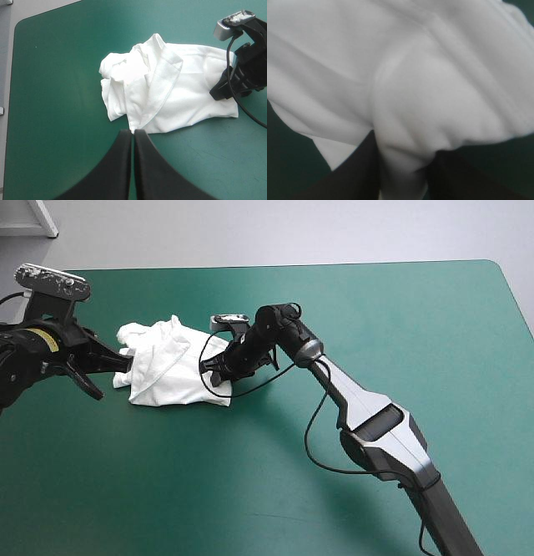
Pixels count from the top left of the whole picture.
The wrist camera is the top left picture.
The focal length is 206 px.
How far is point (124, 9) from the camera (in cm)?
57.6
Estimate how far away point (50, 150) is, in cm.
47.1
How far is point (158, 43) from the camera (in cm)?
44.4
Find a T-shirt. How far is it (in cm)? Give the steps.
Pixel: (166, 100)
Opposite edges: (154, 33), (175, 129)
Size in pixels = √((175 − 154)² + (129 − 33)²) = 98 px
Real size ≈ 21.0 cm
Depth = focal length × real size / size in pixels = 206 × 21.0 / 98 = 44.1 cm
